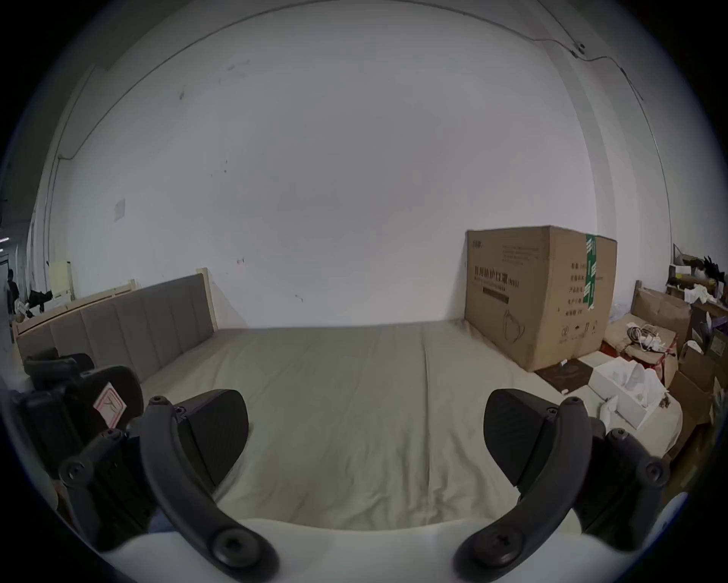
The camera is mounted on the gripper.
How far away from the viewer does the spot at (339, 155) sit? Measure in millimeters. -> 965 mm
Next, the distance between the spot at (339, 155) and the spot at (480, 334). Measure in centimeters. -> 113.2 cm
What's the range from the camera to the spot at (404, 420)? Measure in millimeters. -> 467 mm
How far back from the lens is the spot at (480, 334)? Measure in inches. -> 36.1 in
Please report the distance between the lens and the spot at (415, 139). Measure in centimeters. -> 93.7 cm
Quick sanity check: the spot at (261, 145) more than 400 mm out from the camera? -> Yes
